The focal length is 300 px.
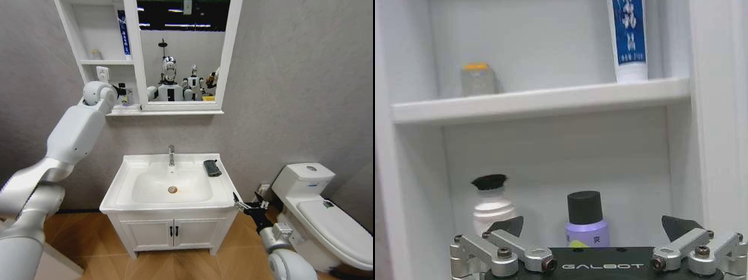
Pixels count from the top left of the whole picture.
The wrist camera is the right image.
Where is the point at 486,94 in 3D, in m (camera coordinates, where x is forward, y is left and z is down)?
(0.314, 0.078, -0.047)

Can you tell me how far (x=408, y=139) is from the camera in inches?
11.40

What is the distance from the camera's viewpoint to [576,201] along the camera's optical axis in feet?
0.94

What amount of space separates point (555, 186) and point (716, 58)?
0.22m

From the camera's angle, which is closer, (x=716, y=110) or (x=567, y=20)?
(x=716, y=110)

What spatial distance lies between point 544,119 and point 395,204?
17.3 cm

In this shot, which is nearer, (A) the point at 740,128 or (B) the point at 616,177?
(A) the point at 740,128

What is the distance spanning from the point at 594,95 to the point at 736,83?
4.38 inches

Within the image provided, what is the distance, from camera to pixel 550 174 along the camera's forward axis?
0.35 meters

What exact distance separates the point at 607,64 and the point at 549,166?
0.14 meters

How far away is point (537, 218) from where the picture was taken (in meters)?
0.36

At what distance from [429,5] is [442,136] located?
152mm

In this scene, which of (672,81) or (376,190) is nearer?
(672,81)

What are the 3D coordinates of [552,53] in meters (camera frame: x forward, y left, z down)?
(0.345, 0.010, -0.098)

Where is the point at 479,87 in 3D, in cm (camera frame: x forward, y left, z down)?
(31.4, 8.5, -5.4)

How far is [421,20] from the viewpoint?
33.8 cm

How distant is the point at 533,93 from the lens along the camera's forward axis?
25.6 cm

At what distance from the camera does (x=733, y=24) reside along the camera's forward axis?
223 millimetres

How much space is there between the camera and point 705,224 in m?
0.23

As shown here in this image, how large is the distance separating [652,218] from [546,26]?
0.26 metres

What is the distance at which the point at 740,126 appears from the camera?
0.23 metres
